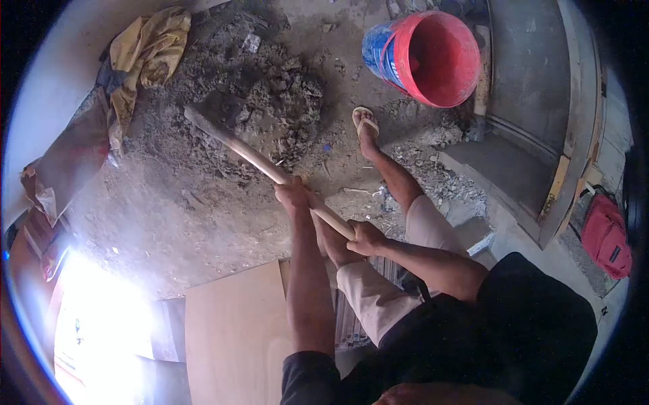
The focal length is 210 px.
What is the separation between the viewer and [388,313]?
0.539m

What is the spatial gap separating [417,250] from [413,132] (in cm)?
75.3

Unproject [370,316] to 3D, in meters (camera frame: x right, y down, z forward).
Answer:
(0.154, 0.371, 0.563)

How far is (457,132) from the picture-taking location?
94.5 cm

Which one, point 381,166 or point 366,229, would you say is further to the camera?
point 381,166

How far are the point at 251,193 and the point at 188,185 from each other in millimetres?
336

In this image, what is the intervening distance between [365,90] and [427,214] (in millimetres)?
574

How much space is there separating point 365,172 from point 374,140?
245 mm

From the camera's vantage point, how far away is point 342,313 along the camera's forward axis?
1225mm

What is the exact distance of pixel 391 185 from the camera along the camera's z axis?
744 millimetres

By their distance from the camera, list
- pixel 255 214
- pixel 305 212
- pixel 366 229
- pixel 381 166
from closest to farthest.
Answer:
pixel 305 212 < pixel 366 229 < pixel 381 166 < pixel 255 214

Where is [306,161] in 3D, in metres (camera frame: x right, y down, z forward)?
(-0.068, -0.174, 0.971)

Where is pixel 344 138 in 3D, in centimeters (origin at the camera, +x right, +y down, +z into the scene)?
(10.9, -27.8, 93.6)

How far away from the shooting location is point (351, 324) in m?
1.174

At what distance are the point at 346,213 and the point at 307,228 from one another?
794 millimetres

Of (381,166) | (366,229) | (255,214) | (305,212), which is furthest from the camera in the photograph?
(255,214)

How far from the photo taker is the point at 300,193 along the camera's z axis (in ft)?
1.664

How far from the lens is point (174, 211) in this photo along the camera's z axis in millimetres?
935

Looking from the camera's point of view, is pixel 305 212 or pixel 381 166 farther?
pixel 381 166

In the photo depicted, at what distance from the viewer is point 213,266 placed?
3.959 feet

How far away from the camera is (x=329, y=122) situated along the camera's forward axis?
0.876 metres

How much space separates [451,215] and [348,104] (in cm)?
123.2
